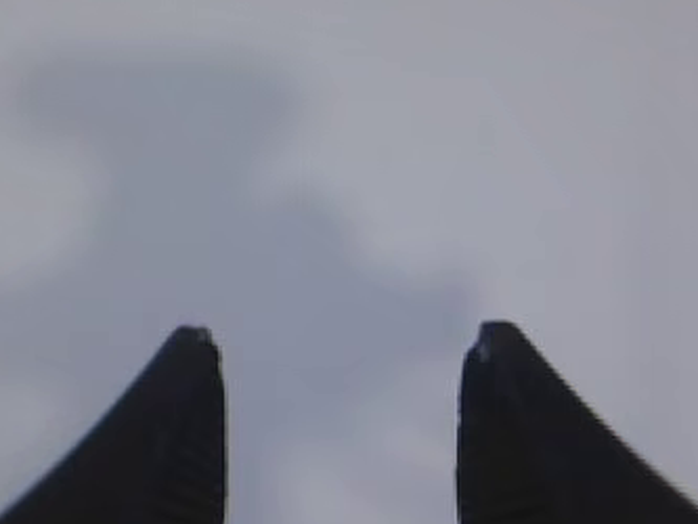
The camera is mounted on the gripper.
> How far away from the viewer does the surface at column 242, row 407 sit, in centimeters? Round it.
34 cm
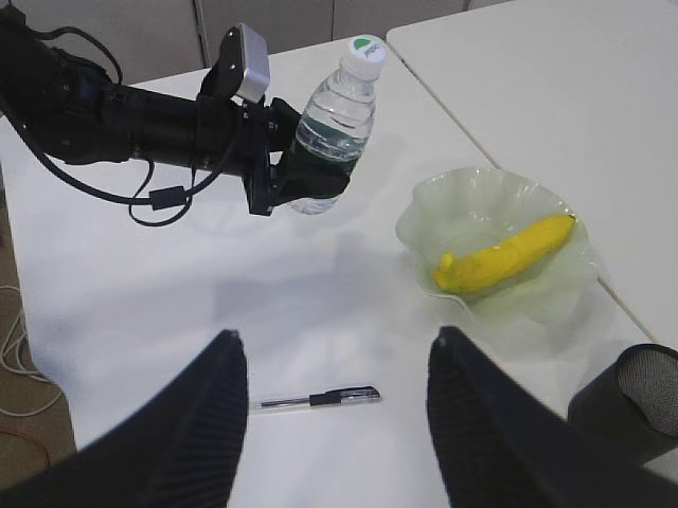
> How far away from the viewer does the surface at column 25, row 361 sit, in centimeters? Round it.
128 cm
